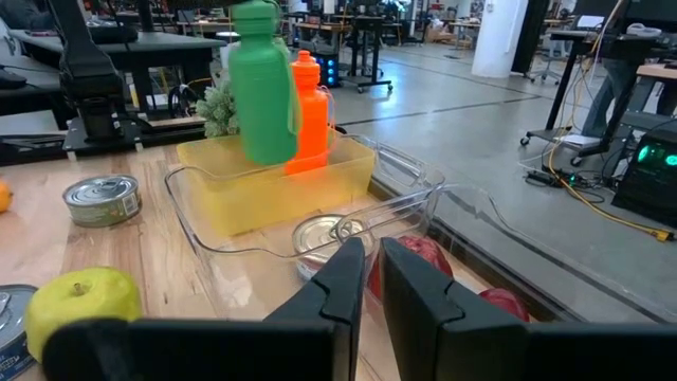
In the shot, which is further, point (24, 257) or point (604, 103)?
point (604, 103)

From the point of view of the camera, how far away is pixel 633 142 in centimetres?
252.2

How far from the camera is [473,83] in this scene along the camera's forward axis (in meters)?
5.666

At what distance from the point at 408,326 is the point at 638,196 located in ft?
9.490

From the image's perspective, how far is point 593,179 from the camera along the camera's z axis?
2612mm

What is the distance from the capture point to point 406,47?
7.157 metres

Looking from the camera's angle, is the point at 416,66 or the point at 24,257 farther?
the point at 416,66

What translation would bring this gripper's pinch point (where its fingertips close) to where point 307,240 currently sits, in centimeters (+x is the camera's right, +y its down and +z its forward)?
(-4.3, 3.1, 24.5)

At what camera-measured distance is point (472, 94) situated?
502.9 cm

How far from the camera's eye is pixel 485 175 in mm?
2680

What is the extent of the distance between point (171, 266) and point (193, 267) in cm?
2.4

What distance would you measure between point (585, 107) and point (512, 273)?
3722 millimetres

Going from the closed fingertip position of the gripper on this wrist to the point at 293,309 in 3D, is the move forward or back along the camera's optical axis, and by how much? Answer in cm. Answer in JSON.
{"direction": "back", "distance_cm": 4.7}

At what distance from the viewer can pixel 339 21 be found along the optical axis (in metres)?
4.891

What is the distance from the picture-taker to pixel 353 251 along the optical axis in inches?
3.68

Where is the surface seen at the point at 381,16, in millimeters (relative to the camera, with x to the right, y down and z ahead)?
(568, -2355, 4577)

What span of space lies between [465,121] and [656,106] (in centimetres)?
172.1

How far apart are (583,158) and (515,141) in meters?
0.631

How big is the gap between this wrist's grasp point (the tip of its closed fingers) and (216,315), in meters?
0.267

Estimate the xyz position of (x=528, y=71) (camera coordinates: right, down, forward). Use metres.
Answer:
(3.367, -2.150, 6.060)

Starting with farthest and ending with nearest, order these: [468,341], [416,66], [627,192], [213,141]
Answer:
[416,66] → [627,192] → [213,141] → [468,341]

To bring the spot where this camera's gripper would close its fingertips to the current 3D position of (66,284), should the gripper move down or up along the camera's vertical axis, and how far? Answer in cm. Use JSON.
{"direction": "down", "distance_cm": 5.2}

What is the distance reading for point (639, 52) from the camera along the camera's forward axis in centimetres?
238.1

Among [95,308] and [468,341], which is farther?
[95,308]

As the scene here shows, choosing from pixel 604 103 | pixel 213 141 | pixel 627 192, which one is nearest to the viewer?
pixel 213 141

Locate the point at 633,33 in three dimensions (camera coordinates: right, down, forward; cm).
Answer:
(212.3, -114.8, 246.0)

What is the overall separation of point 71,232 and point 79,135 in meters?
0.318
